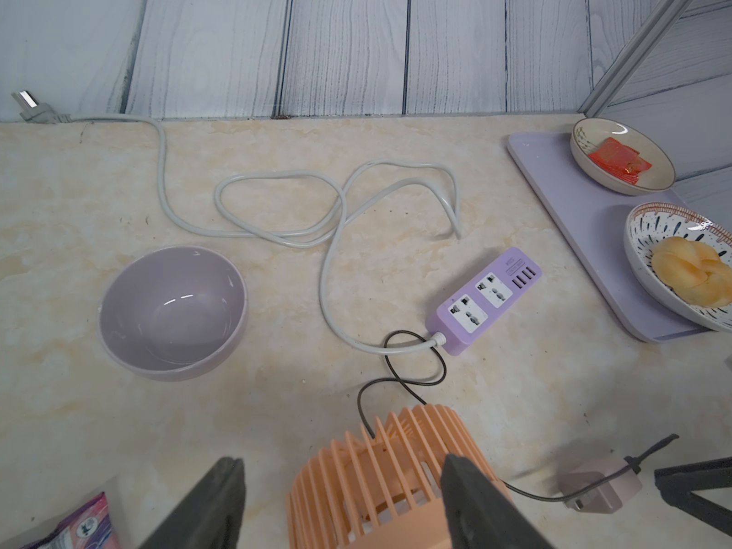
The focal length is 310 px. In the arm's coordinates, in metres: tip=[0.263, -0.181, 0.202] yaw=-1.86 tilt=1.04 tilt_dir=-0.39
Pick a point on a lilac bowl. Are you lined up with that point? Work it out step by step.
Lilac bowl: at (170, 314)
Where the gripper would land, going straight down: (302, 469)
Gap right in the picture ≈ -0.125 m
Gap up in the picture ≈ 0.126 m
Picture right, in the arm's axes = (cos(yaw), sin(yaw)) = (cos(-1.86), sin(-1.86)) = (-0.285, -0.958)
Picture up, in the arm's axes = (-sin(yaw), cos(yaw)) = (0.958, -0.285)
Move = gap right × picture right + gap up × picture up = -0.125 × (-0.285, -0.958) + 0.126 × (0.958, -0.285) = (0.156, 0.084) m
New position = tip + move = (0.263, -0.181) + (0.156, 0.084) = (0.419, -0.097) m
Distance to move = √(0.156² + 0.084²) = 0.177 m
Lined up (within 0.02 m)? 0.177 ≥ 0.02, so no
